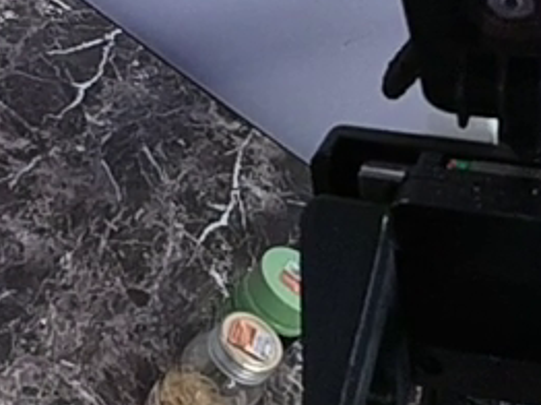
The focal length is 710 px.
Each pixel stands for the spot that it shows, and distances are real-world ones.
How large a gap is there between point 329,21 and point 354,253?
613 mm

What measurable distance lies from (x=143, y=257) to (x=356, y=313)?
1.278 feet

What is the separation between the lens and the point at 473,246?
0.15 metres

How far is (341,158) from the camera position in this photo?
0.17 m

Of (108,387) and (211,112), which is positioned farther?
(211,112)

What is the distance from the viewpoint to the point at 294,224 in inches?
25.68

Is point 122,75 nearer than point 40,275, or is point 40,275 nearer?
point 40,275

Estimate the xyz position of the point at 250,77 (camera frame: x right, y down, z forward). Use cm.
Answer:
(-2.3, -13.8, 78.2)

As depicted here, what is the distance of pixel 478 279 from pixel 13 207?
391 millimetres

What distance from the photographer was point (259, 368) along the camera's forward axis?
1.221ft

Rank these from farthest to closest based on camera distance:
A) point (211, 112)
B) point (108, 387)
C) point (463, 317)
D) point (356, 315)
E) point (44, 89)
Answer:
1. point (211, 112)
2. point (44, 89)
3. point (108, 387)
4. point (463, 317)
5. point (356, 315)

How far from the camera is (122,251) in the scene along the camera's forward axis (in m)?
0.51

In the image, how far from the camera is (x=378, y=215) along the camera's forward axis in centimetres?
15.3

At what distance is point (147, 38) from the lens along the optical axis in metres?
0.79

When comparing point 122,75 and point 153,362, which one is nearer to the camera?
point 153,362

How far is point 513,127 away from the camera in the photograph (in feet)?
0.44

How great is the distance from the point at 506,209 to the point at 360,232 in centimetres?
3.2

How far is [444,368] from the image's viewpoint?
180mm

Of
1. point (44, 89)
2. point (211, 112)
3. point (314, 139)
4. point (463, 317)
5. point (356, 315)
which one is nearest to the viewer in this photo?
point (356, 315)

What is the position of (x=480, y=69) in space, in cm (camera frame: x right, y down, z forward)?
(3.7, -2.4, 12.0)

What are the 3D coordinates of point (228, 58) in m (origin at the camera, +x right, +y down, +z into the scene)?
(-0.049, -0.158, 0.777)

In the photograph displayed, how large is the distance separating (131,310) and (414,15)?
395mm

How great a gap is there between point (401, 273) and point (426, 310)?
1.5cm
